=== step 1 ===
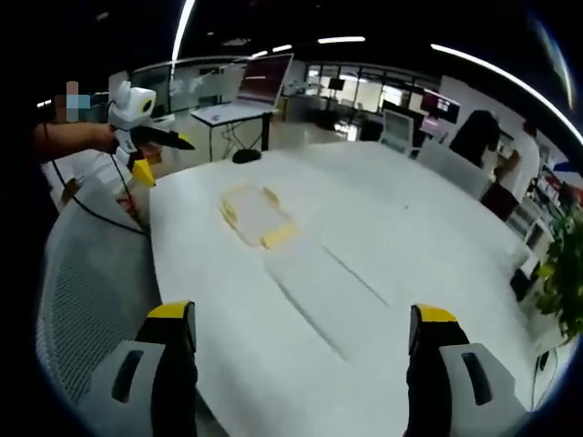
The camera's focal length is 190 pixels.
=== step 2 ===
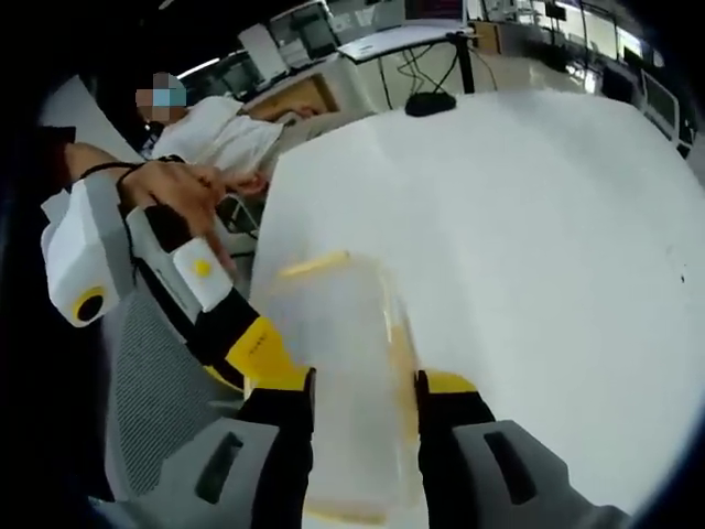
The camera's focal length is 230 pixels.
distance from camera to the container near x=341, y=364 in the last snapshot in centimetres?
I'd say 19.7 cm.
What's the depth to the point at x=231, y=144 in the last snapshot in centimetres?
Depth: 66.0 cm.
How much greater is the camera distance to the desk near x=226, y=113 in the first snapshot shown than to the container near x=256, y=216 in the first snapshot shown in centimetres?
By about 21.9 cm.
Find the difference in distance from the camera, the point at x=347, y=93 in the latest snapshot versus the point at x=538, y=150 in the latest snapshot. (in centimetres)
Estimated 151.3 cm.
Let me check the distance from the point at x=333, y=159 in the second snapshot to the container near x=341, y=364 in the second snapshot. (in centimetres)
It comes to 31.8 cm.
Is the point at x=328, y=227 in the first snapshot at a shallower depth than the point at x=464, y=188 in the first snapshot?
Yes
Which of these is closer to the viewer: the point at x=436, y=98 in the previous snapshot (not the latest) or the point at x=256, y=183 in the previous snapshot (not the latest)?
The point at x=256, y=183 in the previous snapshot (not the latest), by the look of it.
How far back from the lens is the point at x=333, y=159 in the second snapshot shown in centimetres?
Approximately 36.2 cm.
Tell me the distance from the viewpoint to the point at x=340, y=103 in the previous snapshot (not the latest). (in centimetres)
455.5 cm or so.
